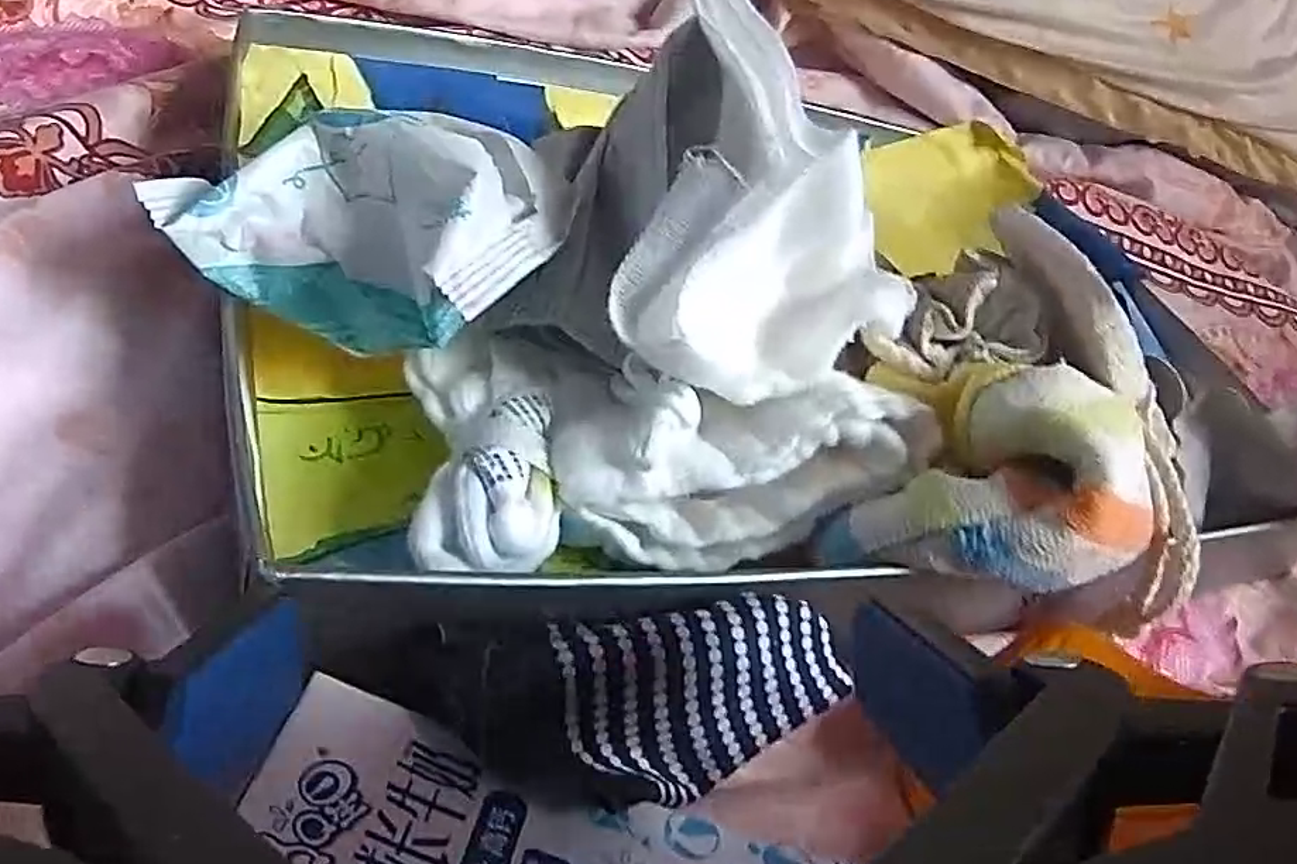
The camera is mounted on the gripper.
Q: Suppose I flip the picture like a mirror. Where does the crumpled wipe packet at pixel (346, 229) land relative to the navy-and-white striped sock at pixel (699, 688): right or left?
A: right
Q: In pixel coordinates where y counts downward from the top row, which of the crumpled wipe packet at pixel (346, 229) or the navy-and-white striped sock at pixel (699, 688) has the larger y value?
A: the navy-and-white striped sock
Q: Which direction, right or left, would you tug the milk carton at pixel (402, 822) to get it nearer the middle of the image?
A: right
